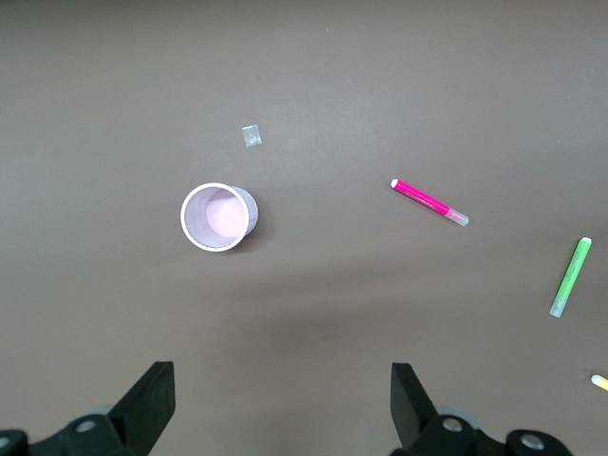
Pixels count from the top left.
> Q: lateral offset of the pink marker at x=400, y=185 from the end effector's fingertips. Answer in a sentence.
The TCP must translate sideways to align with the pink marker at x=400, y=185, by 15.2 centimeters right.
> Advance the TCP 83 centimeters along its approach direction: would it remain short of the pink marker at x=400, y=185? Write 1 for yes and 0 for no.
0
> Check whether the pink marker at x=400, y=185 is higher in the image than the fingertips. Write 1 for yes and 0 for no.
1.
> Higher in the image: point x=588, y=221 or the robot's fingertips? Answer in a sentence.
In the image, point x=588, y=221 appears higher than the robot's fingertips.
